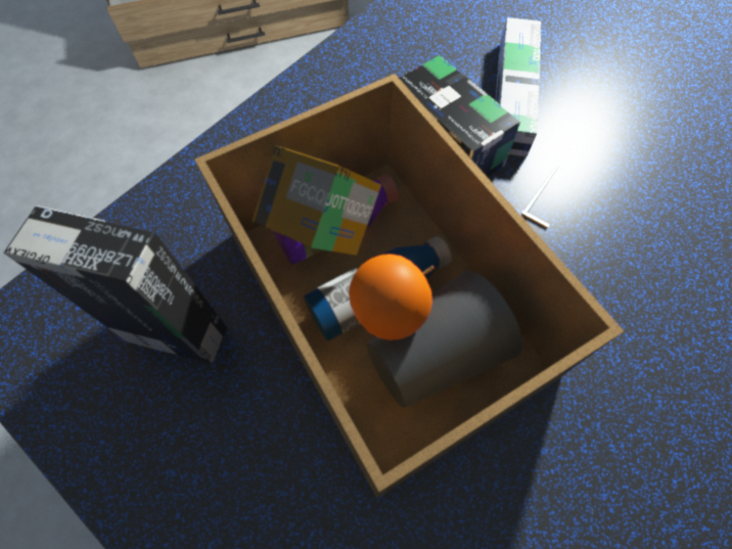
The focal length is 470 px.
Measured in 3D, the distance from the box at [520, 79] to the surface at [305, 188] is 13.5 inches.
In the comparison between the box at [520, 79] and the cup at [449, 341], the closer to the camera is the cup.
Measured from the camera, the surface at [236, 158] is 16.4 inches away.
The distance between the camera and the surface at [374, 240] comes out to 19.7 inches.
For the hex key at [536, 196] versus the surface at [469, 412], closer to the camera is the surface at [469, 412].
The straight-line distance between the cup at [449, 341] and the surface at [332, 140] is 9.1 inches.
